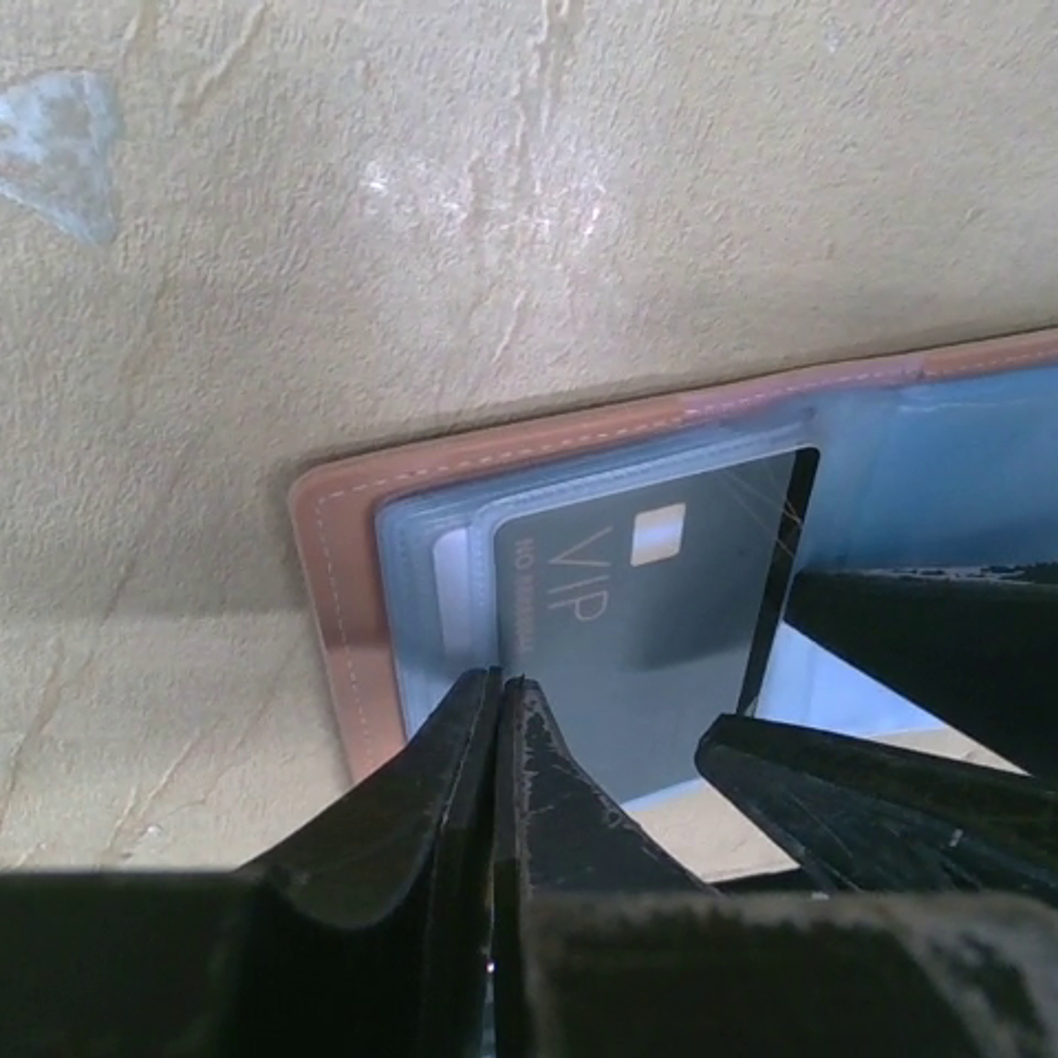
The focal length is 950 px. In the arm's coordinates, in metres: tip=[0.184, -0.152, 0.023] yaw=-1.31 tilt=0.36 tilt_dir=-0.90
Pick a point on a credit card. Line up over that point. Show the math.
Credit card: pixel (644, 571)
Going straight down, the gripper lands at: (487, 657)
Error right in the picture ≈ 0.028 m
Error up in the picture ≈ 0.010 m
Picture right, in the arm's axes = (cos(yaw), sin(yaw)) = (cos(-1.31), sin(-1.31)) = (0.258, -0.966)
Picture up, in the arm's axes = (-sin(yaw), cos(yaw)) = (0.966, 0.258)
Move = error right × picture right + error up × picture up = 0.028 × (0.258, -0.966) + 0.010 × (0.966, 0.258) = (0.017, -0.024) m
Target = tip + move = (0.184, -0.152) + (0.017, -0.024) = (0.201, -0.176) m
Distance to move = √(0.017² + (-0.024)²) = 0.029 m
Lined up before moving (within 0.02 m)? 0.029 ≥ 0.02, so no
